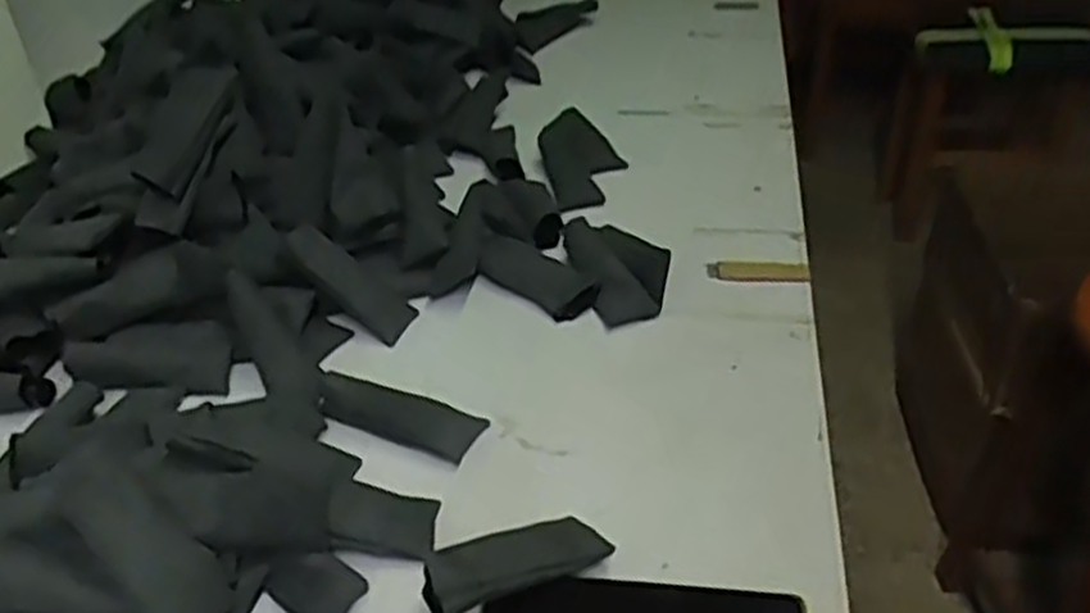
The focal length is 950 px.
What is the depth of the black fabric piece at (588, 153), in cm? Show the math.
Opposite edges: (544, 127), (604, 201)
True span ~ 8.5 cm
Span in the image = sqrt((604 - 544)**2 + (201 - 127)**2) = 95 px
Depth = focal length * true span / span in the image = 950 * 8.5 / 95 = 85.0 cm
